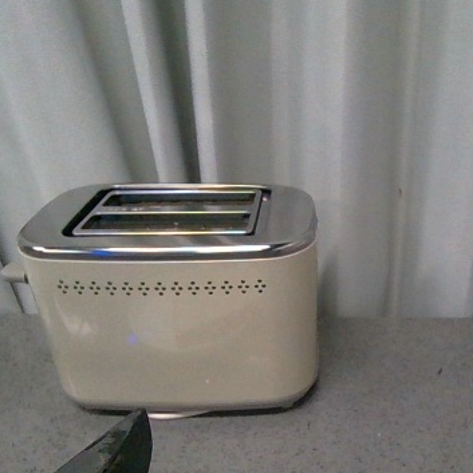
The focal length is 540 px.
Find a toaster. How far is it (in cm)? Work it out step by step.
Pixel: (176, 290)
Opposite edges: (35, 298), (315, 298)
Span in pixels = 315 - 35 = 280 px
Physical span ≈ 23.7 cm
Depth = focal length · physical span / span in pixels = 540 · 23.7 / 280 = 45.7 cm
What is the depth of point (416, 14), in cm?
53.7
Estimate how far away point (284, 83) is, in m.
0.587
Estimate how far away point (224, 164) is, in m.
0.611
